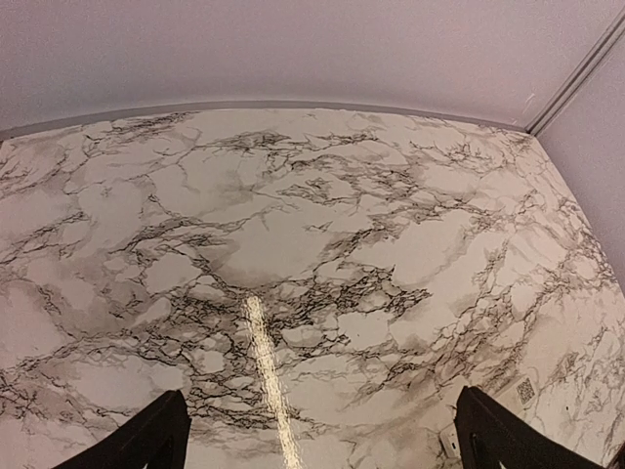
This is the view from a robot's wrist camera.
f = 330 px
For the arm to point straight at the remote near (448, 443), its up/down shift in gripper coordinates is 22.8 cm down.
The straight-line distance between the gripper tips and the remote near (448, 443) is 28.9 cm.
